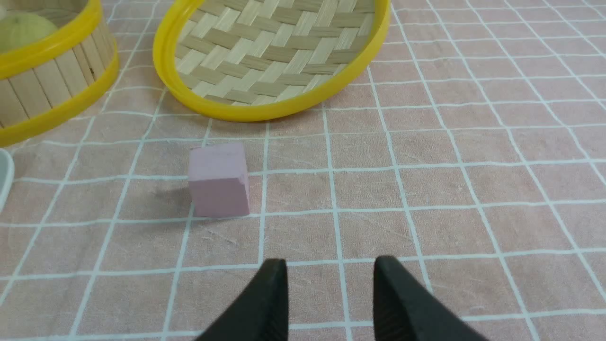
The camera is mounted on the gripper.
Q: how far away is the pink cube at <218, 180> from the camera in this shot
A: 26.4 centimeters or so.
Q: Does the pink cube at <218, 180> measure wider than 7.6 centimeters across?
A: Nope
